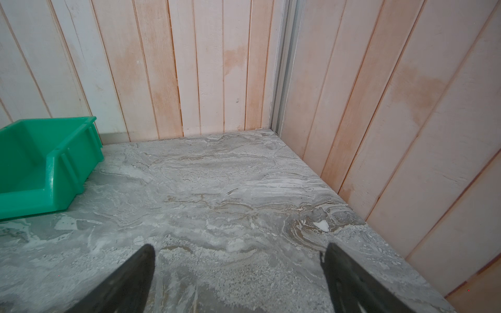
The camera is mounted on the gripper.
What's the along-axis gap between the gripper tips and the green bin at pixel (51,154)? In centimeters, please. About 15.2 cm along the axis.
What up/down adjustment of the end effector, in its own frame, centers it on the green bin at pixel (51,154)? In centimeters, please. It's 2.0 cm down in the gripper's frame.
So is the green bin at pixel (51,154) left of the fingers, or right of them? Should be left.
